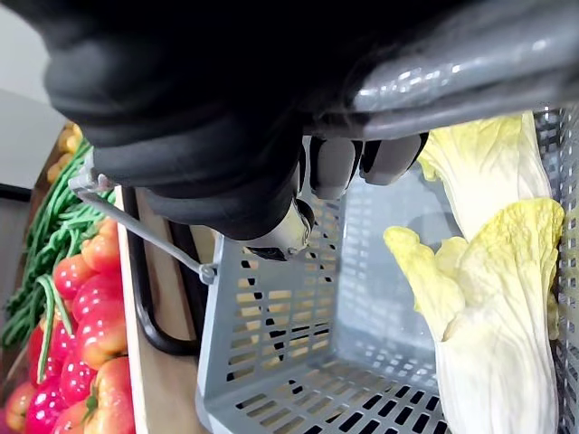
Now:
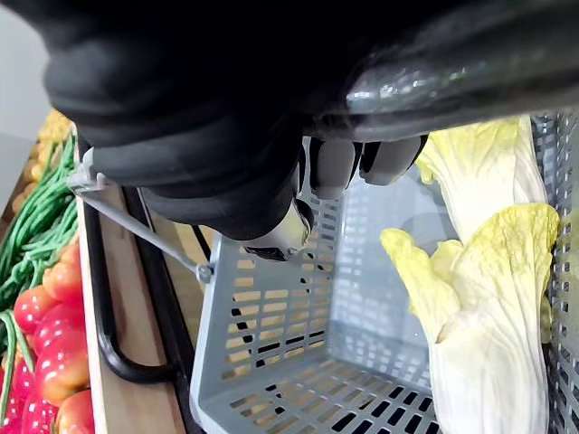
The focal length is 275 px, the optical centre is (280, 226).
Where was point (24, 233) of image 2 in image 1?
[62, 203]
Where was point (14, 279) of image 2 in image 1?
[52, 246]
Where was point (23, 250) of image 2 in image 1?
[61, 218]
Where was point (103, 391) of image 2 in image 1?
[140, 359]
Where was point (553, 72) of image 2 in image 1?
on the gripper
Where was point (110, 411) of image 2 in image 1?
[147, 378]
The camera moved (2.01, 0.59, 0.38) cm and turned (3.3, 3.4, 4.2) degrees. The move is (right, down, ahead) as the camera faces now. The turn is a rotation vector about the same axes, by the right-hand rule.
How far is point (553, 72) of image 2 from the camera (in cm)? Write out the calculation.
Match in image 1: it moves with the camera, so can't triangulate
Estimated depth ~ 4.0 cm
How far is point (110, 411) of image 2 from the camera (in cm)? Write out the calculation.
Match in image 1: (147, 378)
Lens distortion: small
Without the rotation = (147, 378) rotated by (-3.3, -3.4, -4.2) degrees = (134, 415)
Disparity in x = 134 - 110 = 24 px
Pixels from centre = 134 - 280 = -146 px
Depth = (focal length * move right - pixels from centre * move ahead) / disparity = (275 * 2.01 - (-146) * 0.38) / 24 = (552.75 - (-55.48)) / 24 = 608.23 / 24 = 25.3 cm
